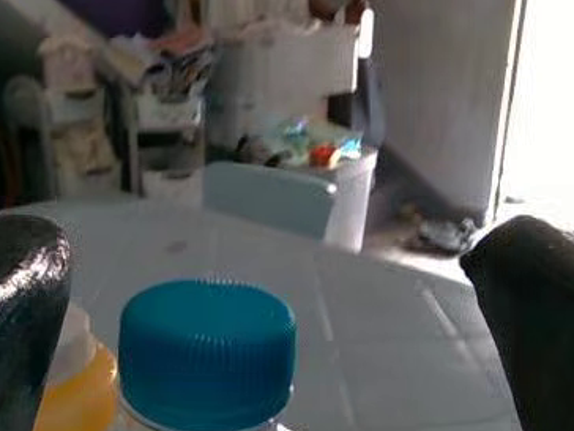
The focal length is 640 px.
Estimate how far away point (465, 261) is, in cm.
10.6
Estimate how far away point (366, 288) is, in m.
0.628
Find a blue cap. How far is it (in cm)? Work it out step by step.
Position in the image: (208, 356)
Edges: (119, 358), (295, 358)
Size in the image = 295 - 119 = 176 px
Actual size ≈ 3.0 cm
Distance from the camera = focal length * actual size / size in the image = 640 * 3.0 / 176 = 10.9 cm
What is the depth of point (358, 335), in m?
0.535
